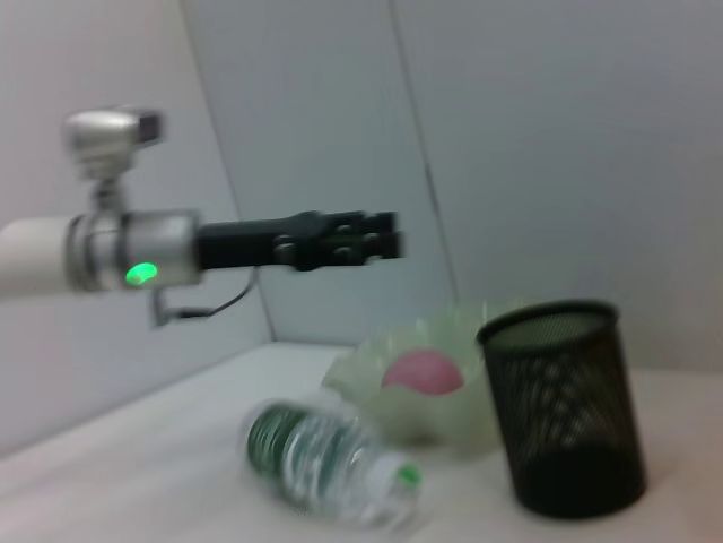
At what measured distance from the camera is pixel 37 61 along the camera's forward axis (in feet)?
2.661

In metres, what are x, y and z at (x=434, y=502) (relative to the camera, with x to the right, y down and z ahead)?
(0.043, 0.151, 0.451)

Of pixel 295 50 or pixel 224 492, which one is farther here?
pixel 295 50

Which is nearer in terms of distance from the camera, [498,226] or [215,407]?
[498,226]

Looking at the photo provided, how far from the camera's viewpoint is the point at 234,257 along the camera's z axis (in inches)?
19.96

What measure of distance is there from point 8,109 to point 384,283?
475 mm

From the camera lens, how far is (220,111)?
3.062 ft

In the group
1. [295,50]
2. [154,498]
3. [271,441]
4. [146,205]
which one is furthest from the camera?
[146,205]

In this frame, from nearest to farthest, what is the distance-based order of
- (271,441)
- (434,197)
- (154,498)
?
(271,441) < (154,498) < (434,197)

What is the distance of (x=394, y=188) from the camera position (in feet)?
2.376

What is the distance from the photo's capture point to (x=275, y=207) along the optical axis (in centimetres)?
90.5

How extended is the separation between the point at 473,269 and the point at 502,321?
24.3cm

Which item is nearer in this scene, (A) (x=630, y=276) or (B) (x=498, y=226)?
(A) (x=630, y=276)

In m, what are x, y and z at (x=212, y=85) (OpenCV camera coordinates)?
(-0.211, -0.253, 0.929)

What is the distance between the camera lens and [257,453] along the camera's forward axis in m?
0.505

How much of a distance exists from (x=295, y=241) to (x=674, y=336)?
30.6 cm

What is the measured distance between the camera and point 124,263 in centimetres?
50.7

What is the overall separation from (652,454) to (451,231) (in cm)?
30.3

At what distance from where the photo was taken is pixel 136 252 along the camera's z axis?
0.505 m

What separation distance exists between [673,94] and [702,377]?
8.42 inches

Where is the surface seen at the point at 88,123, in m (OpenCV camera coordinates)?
(-0.198, -0.105, 0.488)

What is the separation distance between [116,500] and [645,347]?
0.462 m

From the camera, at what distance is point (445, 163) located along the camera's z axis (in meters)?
0.662
